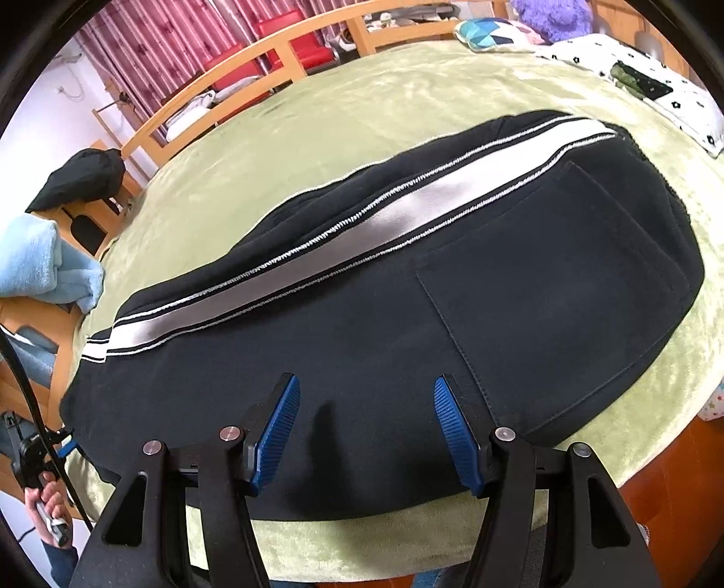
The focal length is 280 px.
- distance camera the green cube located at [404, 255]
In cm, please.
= not found
- Distance from camera: which is greater, the point at [433, 490] or the point at [550, 241]?
= point at [550, 241]
- Find a green blanket. Give the pixel, then the depth in cm.
= [407, 104], 40 cm
- For this image, determine the depth of the point at [553, 348]. In cm, please.
= 14
